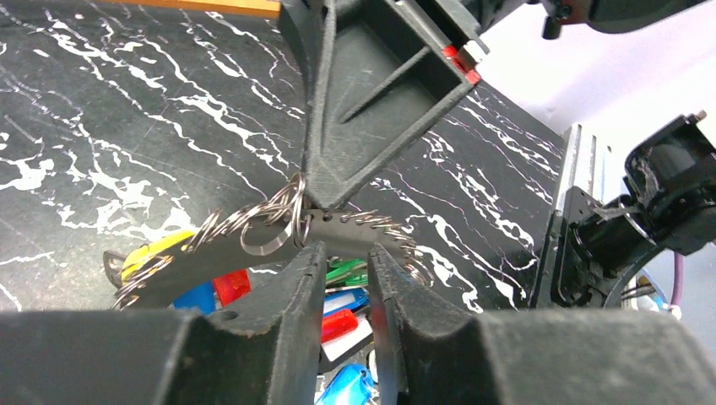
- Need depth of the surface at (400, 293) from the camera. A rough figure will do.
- 4 inches
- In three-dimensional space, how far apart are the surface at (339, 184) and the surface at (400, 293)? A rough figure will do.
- 2 inches
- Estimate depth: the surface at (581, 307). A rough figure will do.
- 13 inches
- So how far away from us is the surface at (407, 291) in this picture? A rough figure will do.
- 4 inches
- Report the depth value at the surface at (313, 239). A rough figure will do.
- 6 inches
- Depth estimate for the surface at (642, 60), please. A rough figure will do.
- 20 inches
